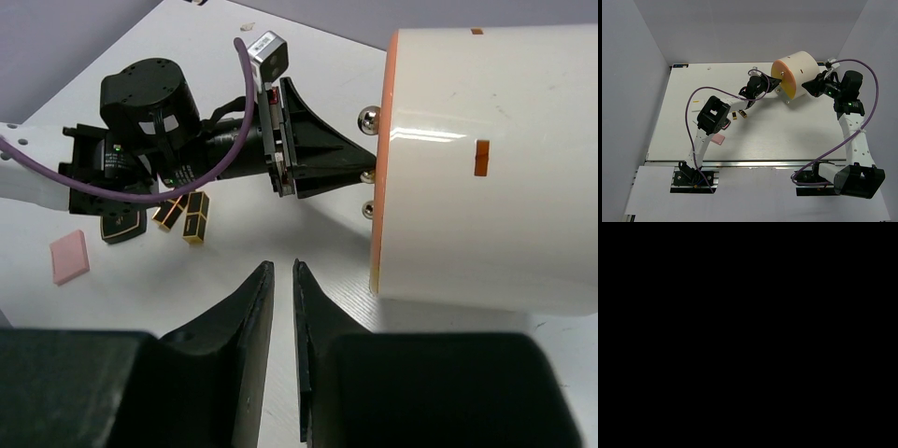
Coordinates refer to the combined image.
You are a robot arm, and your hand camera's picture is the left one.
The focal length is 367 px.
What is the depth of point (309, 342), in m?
0.071
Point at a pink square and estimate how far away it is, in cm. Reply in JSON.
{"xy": [70, 257], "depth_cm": 54.5}
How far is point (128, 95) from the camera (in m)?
0.285
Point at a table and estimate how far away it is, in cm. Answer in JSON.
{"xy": [309, 234], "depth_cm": 49.2}
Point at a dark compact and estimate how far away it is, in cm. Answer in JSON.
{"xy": [122, 227], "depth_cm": 53.8}
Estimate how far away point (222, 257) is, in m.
0.503
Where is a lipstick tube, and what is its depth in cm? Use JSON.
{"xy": [194, 217], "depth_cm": 51.5}
